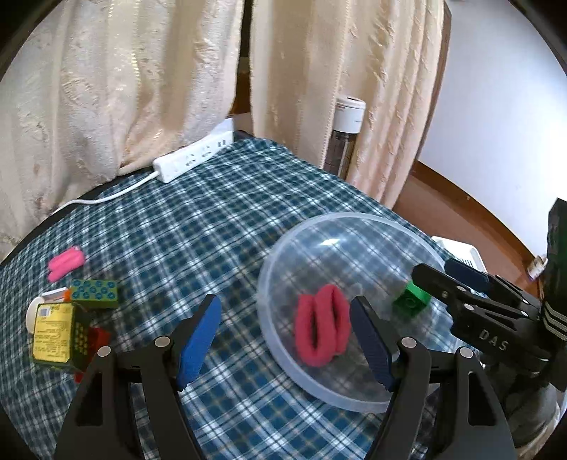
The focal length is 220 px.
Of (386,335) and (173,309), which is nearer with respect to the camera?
(386,335)

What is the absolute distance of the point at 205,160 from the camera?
0.405m

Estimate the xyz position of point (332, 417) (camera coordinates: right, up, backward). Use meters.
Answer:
(0.041, -0.151, -0.135)

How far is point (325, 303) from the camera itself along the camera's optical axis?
19.4 cm

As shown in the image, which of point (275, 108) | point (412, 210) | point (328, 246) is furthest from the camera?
point (412, 210)

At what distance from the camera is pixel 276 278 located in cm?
23.2

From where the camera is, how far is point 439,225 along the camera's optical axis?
155.7 cm

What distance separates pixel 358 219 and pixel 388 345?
0.703ft

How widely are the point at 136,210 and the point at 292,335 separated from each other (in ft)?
0.990

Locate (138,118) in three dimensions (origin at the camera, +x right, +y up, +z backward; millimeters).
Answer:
(-292, 243, -312)

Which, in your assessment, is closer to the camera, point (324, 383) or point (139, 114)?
point (324, 383)

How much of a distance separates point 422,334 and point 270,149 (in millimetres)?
443

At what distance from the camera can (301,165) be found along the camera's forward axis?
40.7 centimetres

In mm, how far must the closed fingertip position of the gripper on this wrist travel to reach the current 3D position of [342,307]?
89

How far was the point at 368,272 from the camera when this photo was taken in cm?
24.4

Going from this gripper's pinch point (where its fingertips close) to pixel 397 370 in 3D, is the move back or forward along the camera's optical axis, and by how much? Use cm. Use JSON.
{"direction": "back", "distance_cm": 7.0}

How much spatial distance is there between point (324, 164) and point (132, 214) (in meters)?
0.534

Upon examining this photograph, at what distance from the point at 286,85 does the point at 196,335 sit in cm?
56.0

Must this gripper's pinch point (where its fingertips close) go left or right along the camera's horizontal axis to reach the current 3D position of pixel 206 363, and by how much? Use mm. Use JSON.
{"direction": "left", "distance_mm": 70}

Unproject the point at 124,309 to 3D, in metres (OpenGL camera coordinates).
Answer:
(-0.176, -0.077, -0.183)

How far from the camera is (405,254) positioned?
266 mm

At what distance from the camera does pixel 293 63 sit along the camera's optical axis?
393 millimetres

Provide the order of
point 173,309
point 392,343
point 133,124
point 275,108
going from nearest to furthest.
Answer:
1. point 392,343
2. point 173,309
3. point 133,124
4. point 275,108

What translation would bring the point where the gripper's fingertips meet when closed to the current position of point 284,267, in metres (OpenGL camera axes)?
(0.000, 0.003, -0.111)

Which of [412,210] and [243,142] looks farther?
[412,210]

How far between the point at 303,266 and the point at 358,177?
0.809m

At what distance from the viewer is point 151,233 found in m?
0.264
